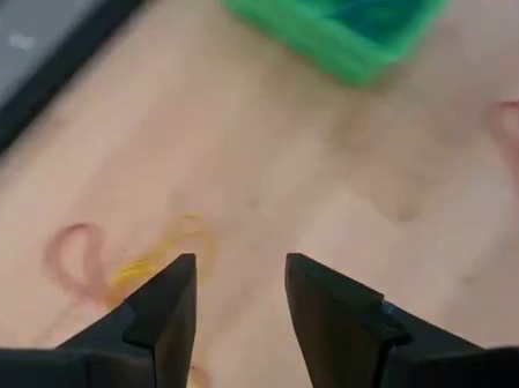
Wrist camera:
**find the forward offset of the green basket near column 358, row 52 from the fingertips along the tool axis
[a] 145 millimetres
[b] 75 millimetres**
[a]

**What move in the plane normal to the approach direction makes the tool tip face the green basket head-on?
[a] 80 millimetres left / 69 millimetres down
[b] 80 millimetres right / 69 millimetres down
[c] 80 millimetres right / 69 millimetres up
[d] 80 millimetres left / 69 millimetres up**
[c]

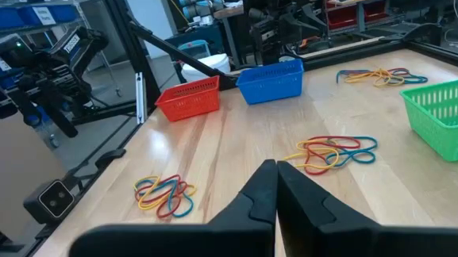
**find the forward offset of the green basket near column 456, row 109 from the fingertips along the tool axis
[a] 250 millimetres
[b] 159 millimetres
[c] 102 millimetres**
[a]

